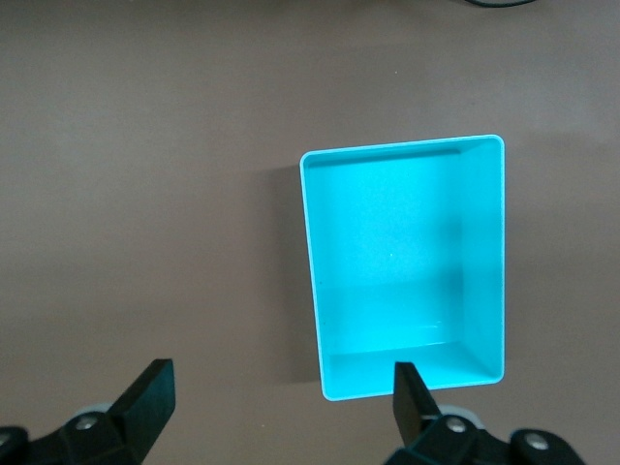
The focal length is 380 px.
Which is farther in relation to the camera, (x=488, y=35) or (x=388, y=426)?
(x=388, y=426)

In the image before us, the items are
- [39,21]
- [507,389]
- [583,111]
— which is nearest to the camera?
[39,21]

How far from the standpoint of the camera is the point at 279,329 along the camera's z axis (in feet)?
1.874

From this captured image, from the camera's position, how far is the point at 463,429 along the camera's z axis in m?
0.101

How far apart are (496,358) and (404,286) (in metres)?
0.153

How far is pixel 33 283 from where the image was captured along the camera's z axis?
0.549m

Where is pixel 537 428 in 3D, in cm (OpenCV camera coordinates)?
(36.8, 31.9, 60.8)

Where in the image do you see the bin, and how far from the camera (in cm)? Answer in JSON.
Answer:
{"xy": [396, 252], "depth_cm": 55.4}

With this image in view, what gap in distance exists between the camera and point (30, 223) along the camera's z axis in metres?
0.534

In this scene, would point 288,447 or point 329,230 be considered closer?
point 329,230

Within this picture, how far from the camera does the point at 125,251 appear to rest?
54.5 cm

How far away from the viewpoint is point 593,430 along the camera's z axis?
61.3 cm

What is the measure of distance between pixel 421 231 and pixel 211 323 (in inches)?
13.50

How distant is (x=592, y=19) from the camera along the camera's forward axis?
511 mm

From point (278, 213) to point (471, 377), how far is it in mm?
342

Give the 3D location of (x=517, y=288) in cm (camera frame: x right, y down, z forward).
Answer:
(31.5, 8.3, 57.1)

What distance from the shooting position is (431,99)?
52.2 cm

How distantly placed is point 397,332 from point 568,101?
415mm
